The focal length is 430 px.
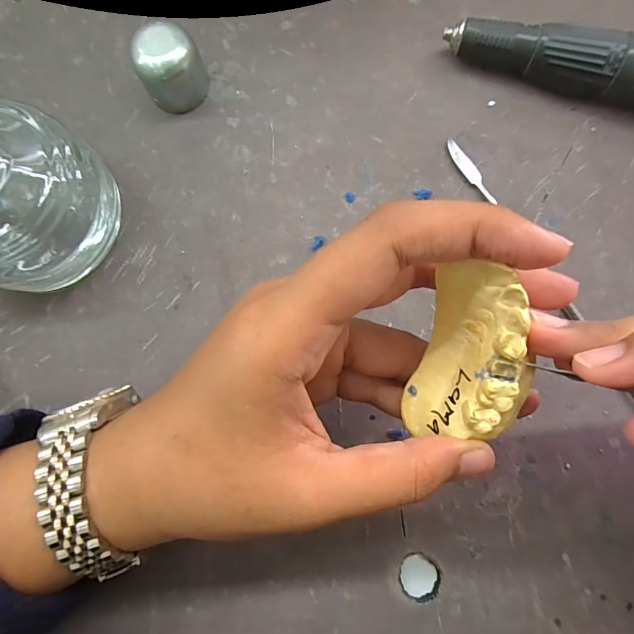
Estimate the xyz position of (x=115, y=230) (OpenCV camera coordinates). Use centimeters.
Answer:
(-9.6, -4.1, 20.2)

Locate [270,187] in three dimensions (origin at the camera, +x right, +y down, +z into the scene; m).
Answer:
(-0.023, -0.063, 0.206)

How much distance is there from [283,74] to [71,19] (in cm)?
11.3

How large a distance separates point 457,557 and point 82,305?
20.1cm

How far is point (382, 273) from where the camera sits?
103 mm

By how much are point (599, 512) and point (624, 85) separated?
0.621 feet

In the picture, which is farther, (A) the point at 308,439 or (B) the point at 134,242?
(B) the point at 134,242

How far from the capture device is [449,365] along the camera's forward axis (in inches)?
5.26

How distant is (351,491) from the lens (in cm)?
11.5

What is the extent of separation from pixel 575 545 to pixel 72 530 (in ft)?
0.634

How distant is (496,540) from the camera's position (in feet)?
0.599

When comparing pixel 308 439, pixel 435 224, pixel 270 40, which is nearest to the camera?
pixel 435 224

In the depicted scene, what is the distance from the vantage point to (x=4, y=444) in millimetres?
144

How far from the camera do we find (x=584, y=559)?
0.181 metres

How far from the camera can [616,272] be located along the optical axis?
19.8 centimetres

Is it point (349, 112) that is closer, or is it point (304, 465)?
point (304, 465)

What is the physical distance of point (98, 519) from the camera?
123 mm

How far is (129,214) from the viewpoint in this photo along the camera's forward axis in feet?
0.670

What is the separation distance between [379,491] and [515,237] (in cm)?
7.4

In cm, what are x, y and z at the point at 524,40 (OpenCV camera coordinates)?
(9.3, -12.4, 19.2)

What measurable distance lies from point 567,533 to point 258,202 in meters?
0.202

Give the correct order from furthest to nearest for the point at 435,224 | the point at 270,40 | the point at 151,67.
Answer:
the point at 270,40, the point at 151,67, the point at 435,224
